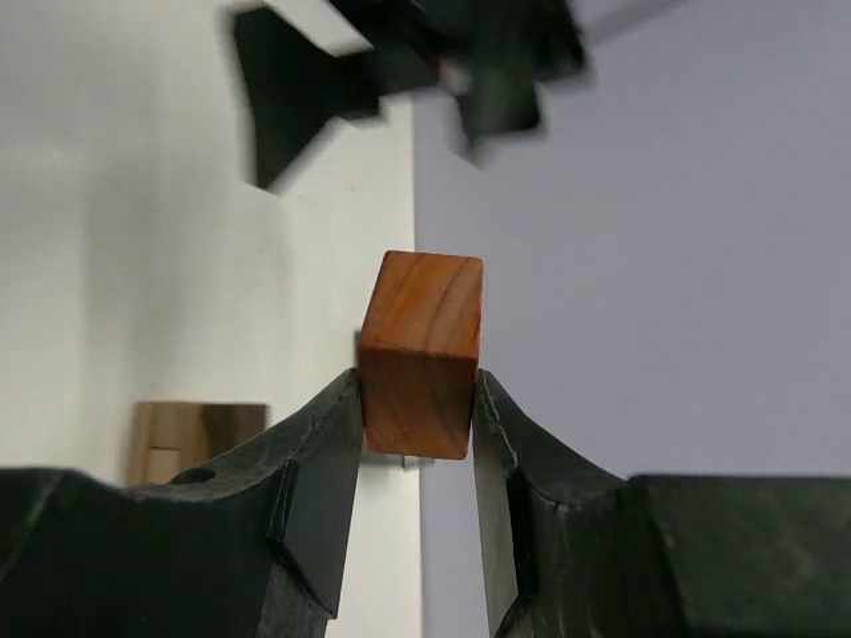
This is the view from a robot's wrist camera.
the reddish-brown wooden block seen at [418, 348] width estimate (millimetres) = 29
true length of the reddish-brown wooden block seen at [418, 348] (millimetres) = 58
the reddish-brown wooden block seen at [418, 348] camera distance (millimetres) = 124
